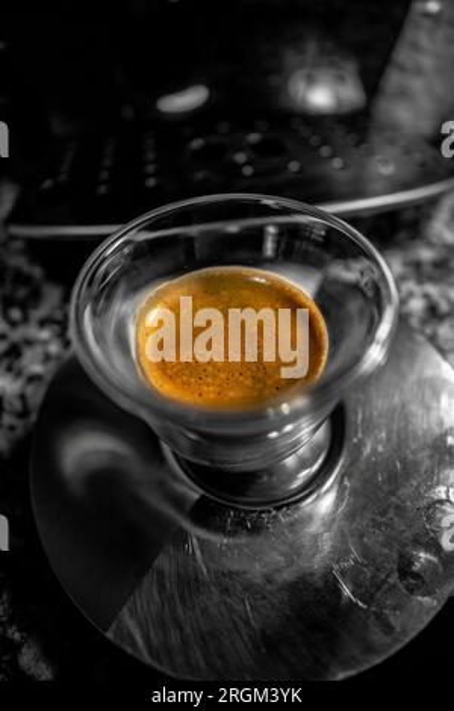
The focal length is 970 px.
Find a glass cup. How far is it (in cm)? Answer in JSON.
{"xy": [244, 242], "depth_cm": 24.8}
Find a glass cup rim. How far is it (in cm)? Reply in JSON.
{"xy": [209, 413], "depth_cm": 20.1}
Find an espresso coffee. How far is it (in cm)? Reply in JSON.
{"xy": [229, 338], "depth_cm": 24.7}
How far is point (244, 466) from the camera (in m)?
0.231
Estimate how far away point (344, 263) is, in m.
0.233
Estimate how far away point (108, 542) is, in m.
0.220
